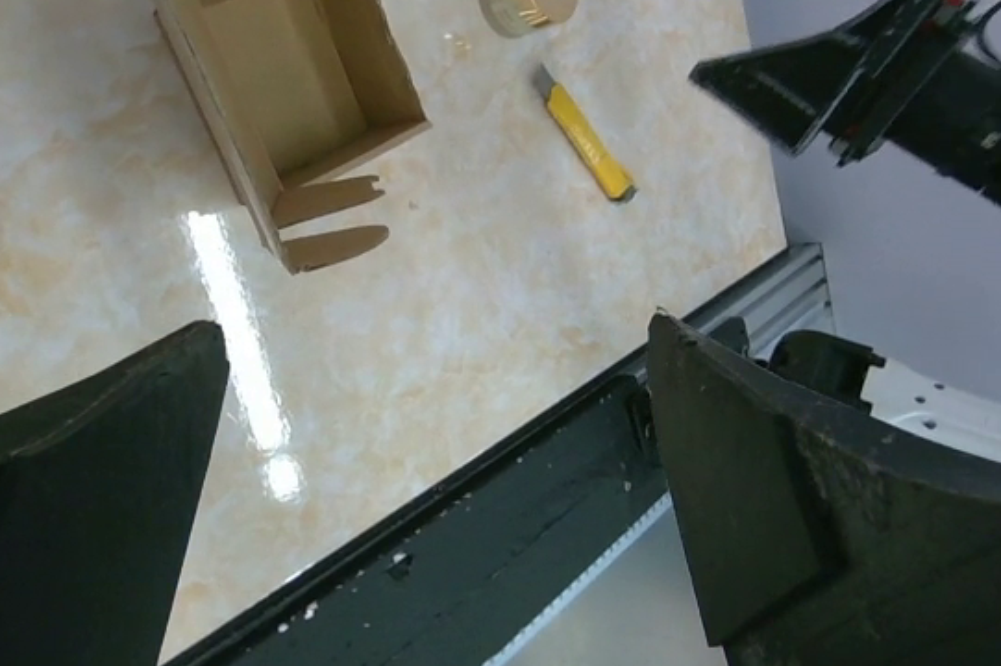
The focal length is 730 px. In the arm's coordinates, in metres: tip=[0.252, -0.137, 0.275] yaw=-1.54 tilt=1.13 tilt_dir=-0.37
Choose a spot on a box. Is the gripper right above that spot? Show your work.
Box: pixel (293, 65)
Going straight down, the gripper lands at: (102, 329)
Offset right in the image ~ 0.097 m
Offset up in the image ~ 0.153 m
Image right, in the arm's axes = (cos(yaw), sin(yaw)) = (cos(-1.54), sin(-1.54)) = (0.031, -1.000)
Image up, in the arm's axes = (-sin(yaw), cos(yaw)) = (1.000, 0.031)
Move = offset right * image right + offset up * image up = 0.097 * (0.031, -1.000) + 0.153 * (1.000, 0.031) = (0.156, -0.092) m
New position = tip + move = (0.252, -0.137) + (0.156, -0.092) = (0.408, -0.229) m
Length of the move = sqrt(0.156**2 + (-0.092)**2) = 0.181 m
Lined up (within 0.02 m)? 0.181 >= 0.02, so no
